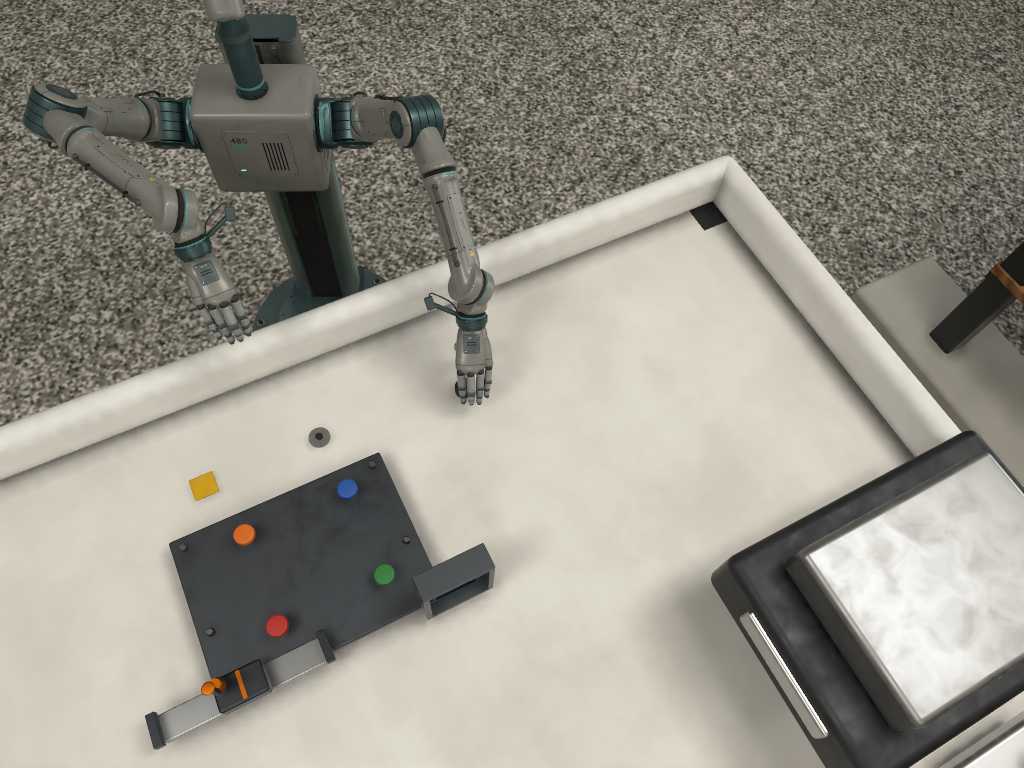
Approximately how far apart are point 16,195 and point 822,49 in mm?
3439

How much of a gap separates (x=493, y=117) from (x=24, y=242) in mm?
1844

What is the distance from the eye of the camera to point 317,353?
5.574 feet

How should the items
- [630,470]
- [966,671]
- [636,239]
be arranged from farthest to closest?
[636,239]
[630,470]
[966,671]

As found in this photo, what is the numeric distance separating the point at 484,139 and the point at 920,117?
190.0 centimetres

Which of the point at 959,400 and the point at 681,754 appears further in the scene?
the point at 959,400

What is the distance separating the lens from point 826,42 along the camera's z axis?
3.508m

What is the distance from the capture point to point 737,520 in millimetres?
1598

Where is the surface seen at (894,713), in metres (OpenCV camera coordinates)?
(0.584, 0.503, 1.164)

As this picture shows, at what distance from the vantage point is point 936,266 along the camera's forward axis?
267.7 centimetres

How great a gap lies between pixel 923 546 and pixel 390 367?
3.624 feet

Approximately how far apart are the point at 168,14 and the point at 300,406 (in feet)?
8.598

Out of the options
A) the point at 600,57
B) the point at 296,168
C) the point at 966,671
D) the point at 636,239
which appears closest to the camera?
the point at 966,671

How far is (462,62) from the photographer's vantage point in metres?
3.327

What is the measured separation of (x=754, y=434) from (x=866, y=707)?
0.632 m

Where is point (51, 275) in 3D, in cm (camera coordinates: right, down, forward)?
(-163.9, -38.6, 271.5)

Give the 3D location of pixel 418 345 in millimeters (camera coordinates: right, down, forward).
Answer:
(-215, -89, 1757)

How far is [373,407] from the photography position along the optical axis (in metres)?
1.678

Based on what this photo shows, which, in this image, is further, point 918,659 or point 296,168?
point 296,168

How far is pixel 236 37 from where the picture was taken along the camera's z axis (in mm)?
1504

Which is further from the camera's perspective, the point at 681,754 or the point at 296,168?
the point at 296,168

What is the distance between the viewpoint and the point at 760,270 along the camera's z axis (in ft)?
6.251

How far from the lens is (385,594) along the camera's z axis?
1.455 metres
